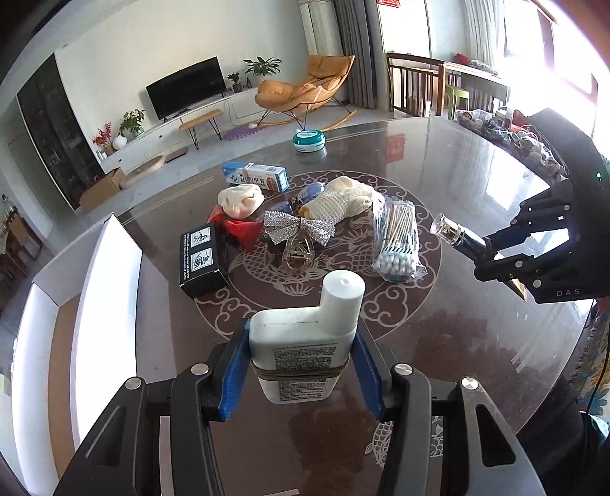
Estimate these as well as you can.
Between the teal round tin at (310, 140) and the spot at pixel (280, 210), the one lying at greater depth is the teal round tin at (310, 140).
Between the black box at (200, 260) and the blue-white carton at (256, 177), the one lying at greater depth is the blue-white carton.
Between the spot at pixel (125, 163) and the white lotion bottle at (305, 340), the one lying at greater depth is the spot at pixel (125, 163).
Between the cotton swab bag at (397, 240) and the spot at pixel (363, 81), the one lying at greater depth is the spot at pixel (363, 81).
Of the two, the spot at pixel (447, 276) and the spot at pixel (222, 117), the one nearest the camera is the spot at pixel (447, 276).
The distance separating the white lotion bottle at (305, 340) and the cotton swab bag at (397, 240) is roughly 210 millimeters.
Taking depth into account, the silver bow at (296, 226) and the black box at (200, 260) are 136 millimeters apart.
